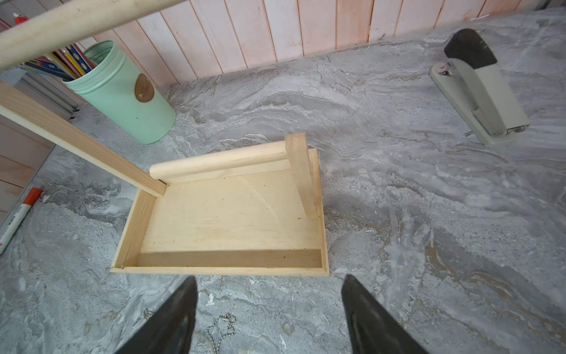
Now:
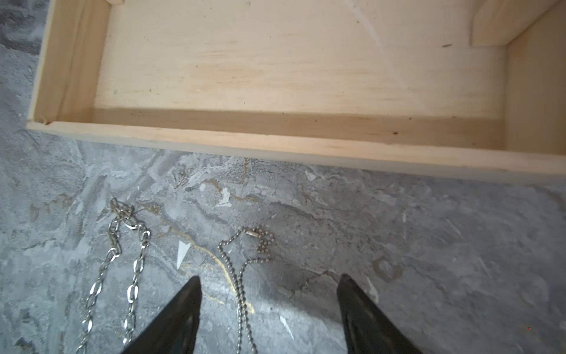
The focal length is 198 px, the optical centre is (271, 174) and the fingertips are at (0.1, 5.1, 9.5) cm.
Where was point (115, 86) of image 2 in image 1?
[154, 240]
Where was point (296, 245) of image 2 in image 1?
[246, 322]
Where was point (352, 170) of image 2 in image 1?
[269, 276]
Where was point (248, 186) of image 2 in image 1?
[223, 291]
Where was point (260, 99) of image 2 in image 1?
[228, 244]
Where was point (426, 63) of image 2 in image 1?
[293, 225]
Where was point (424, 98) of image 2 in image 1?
[293, 241]
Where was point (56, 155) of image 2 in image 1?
[110, 284]
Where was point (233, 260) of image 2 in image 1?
[214, 337]
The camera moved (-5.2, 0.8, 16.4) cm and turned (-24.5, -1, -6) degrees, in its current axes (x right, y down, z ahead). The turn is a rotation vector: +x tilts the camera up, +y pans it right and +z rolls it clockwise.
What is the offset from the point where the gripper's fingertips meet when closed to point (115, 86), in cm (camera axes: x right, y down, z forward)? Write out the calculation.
Same point in image 1: (154, 240)
Lens distortion: small, but non-square pixels can throw off triangulation
Depth by eye ≈ 17.3 cm
Right of the camera ≈ -13.7 cm
Down from the camera ≈ -7.2 cm
From the fingertips = (right, down, depth) - fingertips = (-13.7, -7.2, 17.3) - (0.1, 5.1, 9.5) = (-13.8, -12.3, 7.8) cm
Between the fingers? no
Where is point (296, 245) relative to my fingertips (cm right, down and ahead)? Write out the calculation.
Same point in image 1: (246, 322)
Lens distortion: small
Without the rotation = (246, 322) rotated by (24.5, 1, 6) degrees = (245, 215)
Shift in x = 245 - 296 = -51 px
Pixels from centre = 245 - 271 = -26 px
Depth = (focal length × move right - pixels from centre × move ahead) / shift = (198 × (-5.2) - (-26) × 16.4) / (-51) = (-1029.6 - (-426.4)) / (-51) = -603.2 / (-51) = 11.8 cm
Right of the camera ≈ 1.5 cm
Down from the camera ≈ 4.0 cm
From the fingertips = (right, down, depth) - fingertips = (1.5, 4.0, 11.8) - (0.1, 5.1, 9.5) = (1.4, -1.1, 2.3) cm
Between the fingers? no
